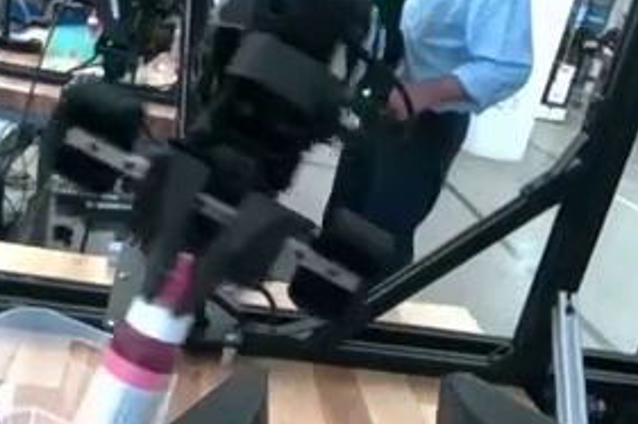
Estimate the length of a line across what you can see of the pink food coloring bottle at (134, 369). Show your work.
Actual size: about 3.4 cm
Edge pixels: (105, 356), (172, 386)
Size in the image = sqrt((172 - 105)^2 + (386 - 356)^2) = 73 px
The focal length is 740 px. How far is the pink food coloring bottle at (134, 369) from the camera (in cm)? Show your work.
Depth = focal length * actual size / size in the image = 740 * 3.4 / 73 = 34.5 cm
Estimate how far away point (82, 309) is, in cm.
71.9
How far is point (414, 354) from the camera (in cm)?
75.5
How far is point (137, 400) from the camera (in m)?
0.347
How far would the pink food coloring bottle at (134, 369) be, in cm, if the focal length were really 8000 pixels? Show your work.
Depth = focal length * actual size / size in the image = 8000 * 3.4 / 73 = 372.6 cm
